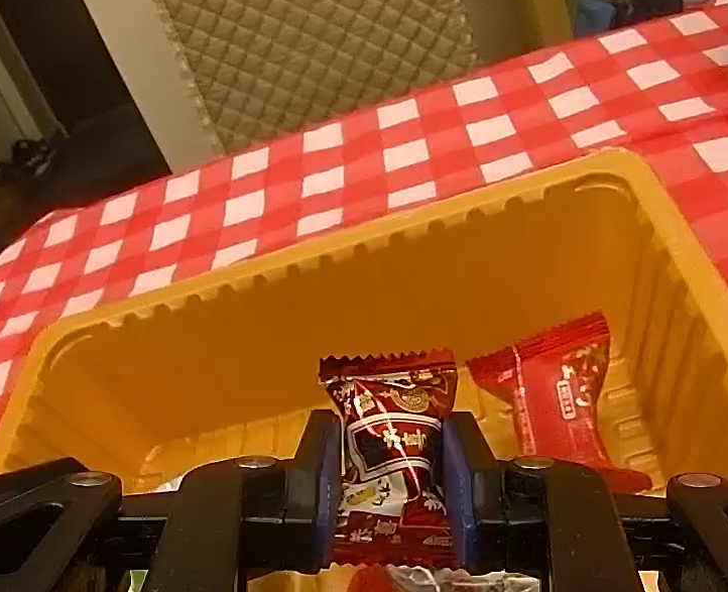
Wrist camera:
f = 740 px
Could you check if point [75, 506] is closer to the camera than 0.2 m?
Yes.
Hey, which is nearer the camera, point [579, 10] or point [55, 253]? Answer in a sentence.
Point [55, 253] is closer to the camera.
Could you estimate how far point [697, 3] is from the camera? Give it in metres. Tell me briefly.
Roughly 0.967 m.
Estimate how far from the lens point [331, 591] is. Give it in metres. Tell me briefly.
Around 0.248 m.
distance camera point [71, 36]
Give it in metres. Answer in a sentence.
It's about 2.842 m away.
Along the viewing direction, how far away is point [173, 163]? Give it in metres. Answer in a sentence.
The camera is 1.458 m from point [173, 163].
